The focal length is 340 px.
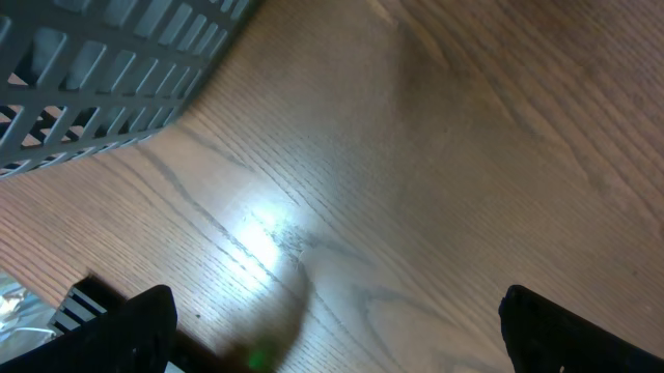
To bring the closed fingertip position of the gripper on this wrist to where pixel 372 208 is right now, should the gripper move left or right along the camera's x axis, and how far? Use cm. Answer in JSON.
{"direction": "right", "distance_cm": 3.8}

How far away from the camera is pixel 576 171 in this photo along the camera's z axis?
0.987ft

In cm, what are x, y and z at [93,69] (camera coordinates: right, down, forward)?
(-11.6, -5.7, 16.1)

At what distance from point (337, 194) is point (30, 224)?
1.089 ft

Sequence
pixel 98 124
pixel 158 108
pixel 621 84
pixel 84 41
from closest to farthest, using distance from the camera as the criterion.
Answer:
pixel 84 41 < pixel 98 124 < pixel 158 108 < pixel 621 84

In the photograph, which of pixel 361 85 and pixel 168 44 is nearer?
pixel 168 44

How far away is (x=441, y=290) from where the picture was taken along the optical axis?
0.332 metres

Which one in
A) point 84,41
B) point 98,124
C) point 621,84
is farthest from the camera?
point 621,84

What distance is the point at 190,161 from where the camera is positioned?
329mm

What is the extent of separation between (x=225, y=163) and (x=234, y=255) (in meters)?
0.095

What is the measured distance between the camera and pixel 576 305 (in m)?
0.323

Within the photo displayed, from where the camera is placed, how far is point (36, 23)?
121mm

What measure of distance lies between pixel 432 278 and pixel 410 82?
0.616 feet

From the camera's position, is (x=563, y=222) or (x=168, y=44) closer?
(x=168, y=44)

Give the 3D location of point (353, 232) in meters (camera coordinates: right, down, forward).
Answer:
(0.018, 0.044, 0.328)

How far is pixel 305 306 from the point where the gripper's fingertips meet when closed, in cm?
26.9

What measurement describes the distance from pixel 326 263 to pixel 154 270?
0.605 ft

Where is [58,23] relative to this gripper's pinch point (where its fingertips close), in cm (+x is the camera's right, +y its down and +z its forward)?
(-10.5, -9.7, 3.3)

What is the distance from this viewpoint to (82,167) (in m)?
0.339

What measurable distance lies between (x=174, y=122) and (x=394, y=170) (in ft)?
0.705

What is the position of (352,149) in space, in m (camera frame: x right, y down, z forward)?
(0.017, -0.035, 0.314)

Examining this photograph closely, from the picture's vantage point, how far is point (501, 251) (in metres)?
0.320

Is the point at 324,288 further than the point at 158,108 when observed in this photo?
Yes

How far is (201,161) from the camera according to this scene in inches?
12.90

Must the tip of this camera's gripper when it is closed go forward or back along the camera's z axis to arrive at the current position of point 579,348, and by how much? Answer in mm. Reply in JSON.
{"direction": "back", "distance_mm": 32}

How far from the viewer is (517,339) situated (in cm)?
8.3

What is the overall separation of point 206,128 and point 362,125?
0.486ft
